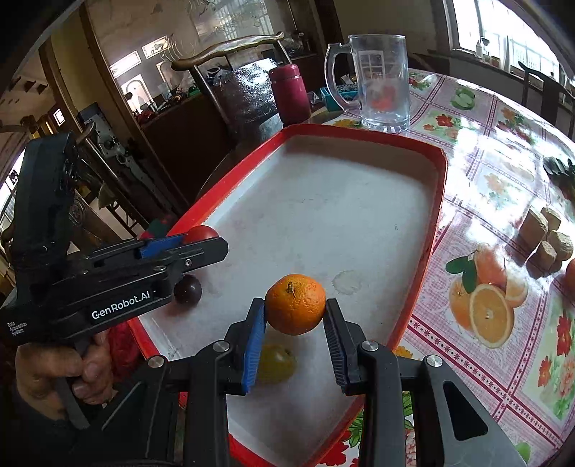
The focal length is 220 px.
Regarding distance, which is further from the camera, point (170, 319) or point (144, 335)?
point (170, 319)

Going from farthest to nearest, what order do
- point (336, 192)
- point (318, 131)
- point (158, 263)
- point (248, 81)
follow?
point (248, 81) > point (318, 131) > point (336, 192) > point (158, 263)

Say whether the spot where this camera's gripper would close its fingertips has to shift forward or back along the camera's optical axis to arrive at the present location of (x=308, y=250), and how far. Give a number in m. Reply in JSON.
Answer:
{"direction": "forward", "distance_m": 0.048}

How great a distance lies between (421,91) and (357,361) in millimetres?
462

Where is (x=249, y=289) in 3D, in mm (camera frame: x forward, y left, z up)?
(168, 34, -33)

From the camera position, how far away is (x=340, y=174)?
0.741 feet

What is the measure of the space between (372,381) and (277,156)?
0.882 feet

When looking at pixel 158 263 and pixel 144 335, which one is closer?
pixel 158 263

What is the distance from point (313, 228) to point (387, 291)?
8.4 centimetres

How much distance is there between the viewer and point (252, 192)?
244mm

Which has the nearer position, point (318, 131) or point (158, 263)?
point (158, 263)

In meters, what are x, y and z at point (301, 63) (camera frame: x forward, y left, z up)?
(1.030, -0.052, 1.156)

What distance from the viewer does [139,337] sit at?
0.132 metres

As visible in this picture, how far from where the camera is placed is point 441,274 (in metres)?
0.137

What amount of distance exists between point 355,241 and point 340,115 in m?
0.285

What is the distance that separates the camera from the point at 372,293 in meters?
0.142

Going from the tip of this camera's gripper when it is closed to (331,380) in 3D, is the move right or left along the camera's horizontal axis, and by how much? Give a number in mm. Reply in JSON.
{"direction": "right", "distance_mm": 22}

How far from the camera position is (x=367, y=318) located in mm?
133

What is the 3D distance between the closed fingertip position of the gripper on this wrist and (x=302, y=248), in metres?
0.063

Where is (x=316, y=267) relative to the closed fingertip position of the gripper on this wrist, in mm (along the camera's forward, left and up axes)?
(37, -16, 21)

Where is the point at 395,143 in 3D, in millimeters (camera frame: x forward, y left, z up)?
(209, -115, 116)

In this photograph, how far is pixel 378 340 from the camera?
4.81 inches

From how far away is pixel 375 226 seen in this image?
0.175 metres

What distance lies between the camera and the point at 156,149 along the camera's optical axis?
0.862 metres

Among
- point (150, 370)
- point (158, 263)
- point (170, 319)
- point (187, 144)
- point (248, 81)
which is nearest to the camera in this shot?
point (150, 370)

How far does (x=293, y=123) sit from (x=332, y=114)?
105 mm

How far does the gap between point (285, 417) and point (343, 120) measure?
0.397 m
